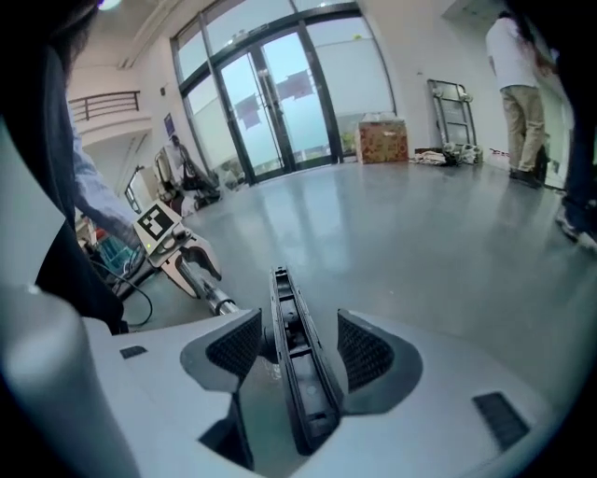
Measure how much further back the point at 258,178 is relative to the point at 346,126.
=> about 78.5cm
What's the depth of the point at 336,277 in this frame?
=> about 26.6cm
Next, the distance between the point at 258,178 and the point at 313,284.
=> about 263.2cm
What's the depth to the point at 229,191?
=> about 225.0cm
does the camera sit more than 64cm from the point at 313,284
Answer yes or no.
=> no
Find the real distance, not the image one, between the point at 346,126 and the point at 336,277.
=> about 233.0cm
